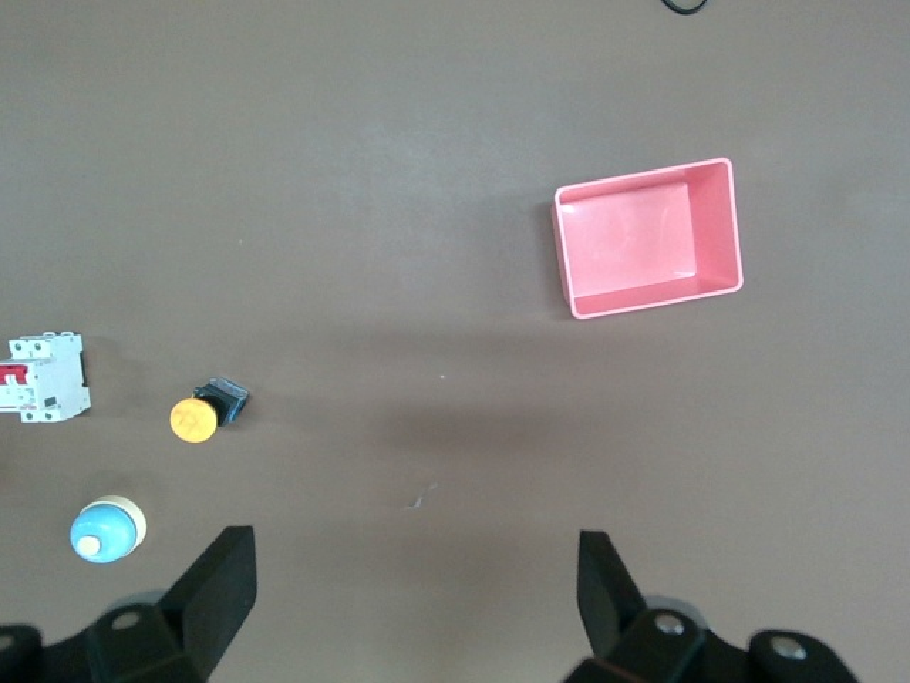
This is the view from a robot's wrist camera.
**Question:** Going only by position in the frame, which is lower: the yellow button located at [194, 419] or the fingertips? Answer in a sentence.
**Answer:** The fingertips are lower in the frame.

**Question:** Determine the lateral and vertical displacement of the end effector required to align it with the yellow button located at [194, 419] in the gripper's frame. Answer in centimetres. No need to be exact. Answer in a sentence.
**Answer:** Aligning the claw with the yellow button located at [194, 419] in the end effector's frame takes 21 centimetres to the left and 4 centimetres down.

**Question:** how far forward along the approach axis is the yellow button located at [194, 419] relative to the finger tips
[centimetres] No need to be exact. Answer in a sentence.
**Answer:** In the pointing direction, the distance still to close between the jaws and the yellow button located at [194, 419] is 30 centimetres.

